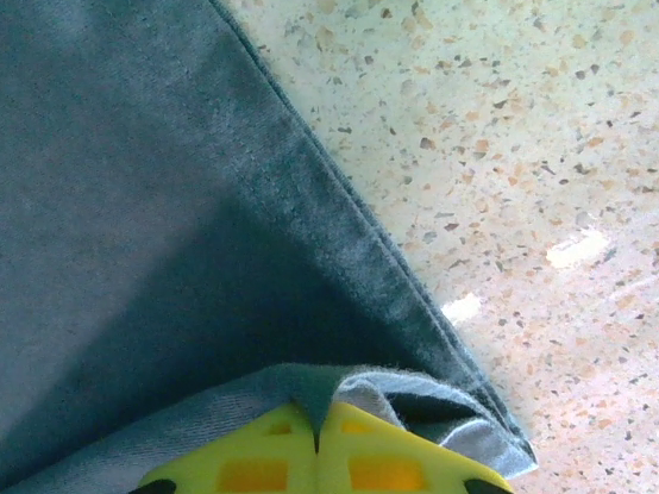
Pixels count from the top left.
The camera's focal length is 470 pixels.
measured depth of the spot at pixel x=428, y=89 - 116 mm
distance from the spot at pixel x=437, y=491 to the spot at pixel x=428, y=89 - 90 mm
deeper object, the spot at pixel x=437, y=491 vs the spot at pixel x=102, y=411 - the spot at pixel x=102, y=411
